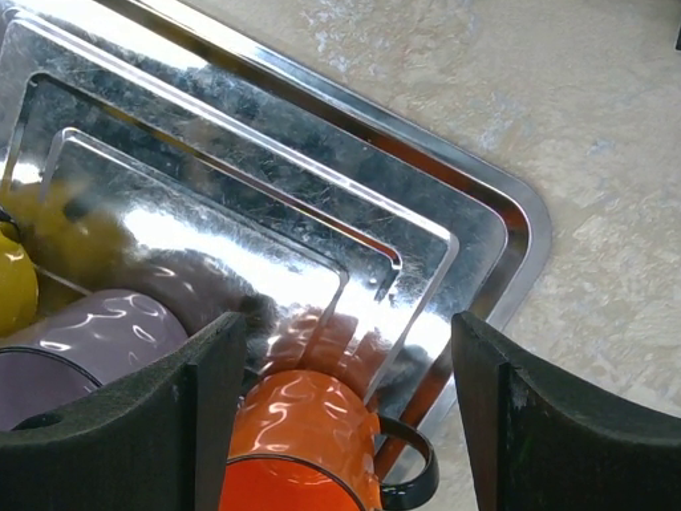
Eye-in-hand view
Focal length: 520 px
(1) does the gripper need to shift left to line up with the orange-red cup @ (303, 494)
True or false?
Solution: True.
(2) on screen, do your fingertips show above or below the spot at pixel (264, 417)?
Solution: Above.
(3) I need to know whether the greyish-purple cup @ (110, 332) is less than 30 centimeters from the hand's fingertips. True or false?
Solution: True.
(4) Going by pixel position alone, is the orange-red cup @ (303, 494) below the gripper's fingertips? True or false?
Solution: True.
